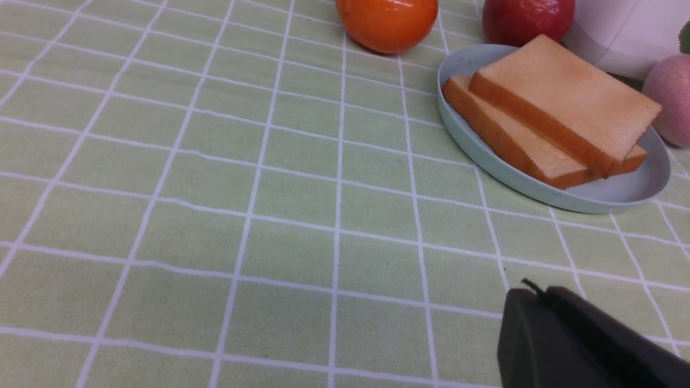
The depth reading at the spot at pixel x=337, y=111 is 33.4 cm.
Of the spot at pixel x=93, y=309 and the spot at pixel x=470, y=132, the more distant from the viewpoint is the spot at pixel x=470, y=132.
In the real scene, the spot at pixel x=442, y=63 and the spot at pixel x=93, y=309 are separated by 29.4 cm, point to point.
